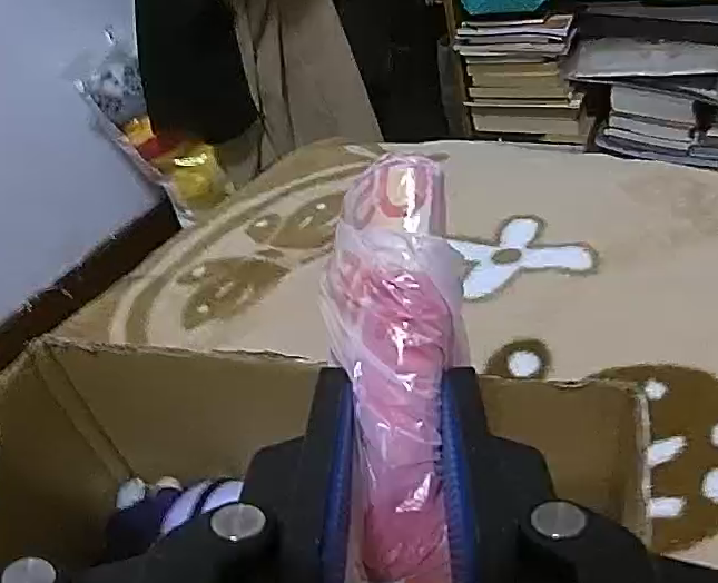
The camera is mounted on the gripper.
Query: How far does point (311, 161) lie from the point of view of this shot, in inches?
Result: Around 26.0 in.
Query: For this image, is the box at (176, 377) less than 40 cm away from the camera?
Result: Yes.
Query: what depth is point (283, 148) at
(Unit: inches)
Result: Around 48.3 in.
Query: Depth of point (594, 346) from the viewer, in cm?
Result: Around 35.9 cm.
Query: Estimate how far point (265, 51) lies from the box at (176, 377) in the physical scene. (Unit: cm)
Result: Around 97.5 cm.
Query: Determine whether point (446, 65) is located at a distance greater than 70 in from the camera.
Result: No.
